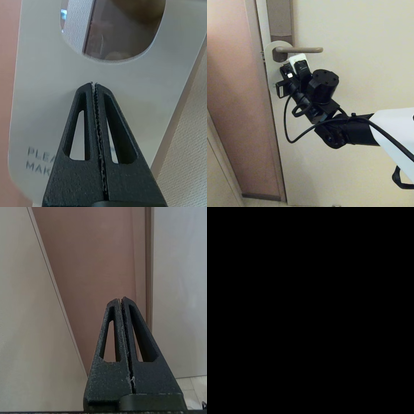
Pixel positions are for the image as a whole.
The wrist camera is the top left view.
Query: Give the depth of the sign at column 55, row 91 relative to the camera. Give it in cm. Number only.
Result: 13.9
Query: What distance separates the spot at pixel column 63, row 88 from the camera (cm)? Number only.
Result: 13.4
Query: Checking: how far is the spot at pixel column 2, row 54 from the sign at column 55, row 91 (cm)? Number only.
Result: 19.0
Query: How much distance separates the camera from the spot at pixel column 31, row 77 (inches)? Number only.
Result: 5.5
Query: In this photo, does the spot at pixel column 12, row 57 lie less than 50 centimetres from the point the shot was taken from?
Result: yes
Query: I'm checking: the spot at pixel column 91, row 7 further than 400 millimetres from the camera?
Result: no
